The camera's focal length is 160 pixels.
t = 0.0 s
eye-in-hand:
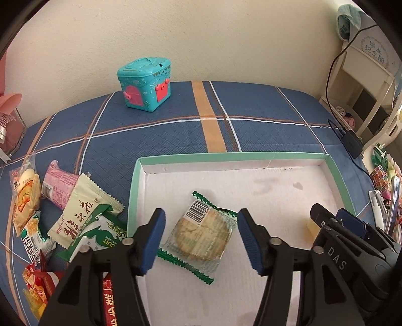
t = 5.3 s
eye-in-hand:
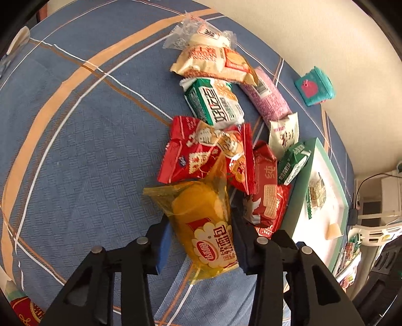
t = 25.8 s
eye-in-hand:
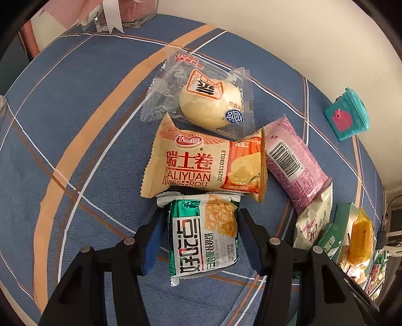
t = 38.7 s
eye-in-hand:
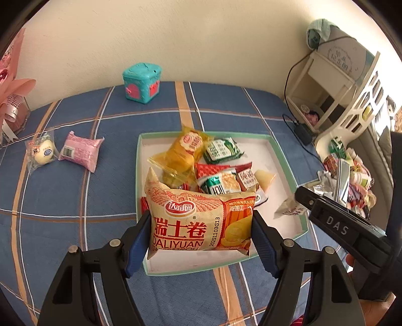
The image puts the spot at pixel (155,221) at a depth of 9cm.
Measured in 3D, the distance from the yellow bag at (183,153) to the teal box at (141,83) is 22cm.
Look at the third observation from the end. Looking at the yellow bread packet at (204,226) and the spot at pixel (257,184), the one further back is the spot at pixel (257,184).
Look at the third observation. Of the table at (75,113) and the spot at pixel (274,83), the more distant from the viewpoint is the spot at pixel (274,83).
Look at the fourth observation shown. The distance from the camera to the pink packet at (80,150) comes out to 21cm.
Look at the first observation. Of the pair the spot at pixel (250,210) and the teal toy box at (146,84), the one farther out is the teal toy box at (146,84).
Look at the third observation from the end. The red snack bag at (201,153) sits 12cm from the camera.
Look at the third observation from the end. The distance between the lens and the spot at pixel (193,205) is 10cm.
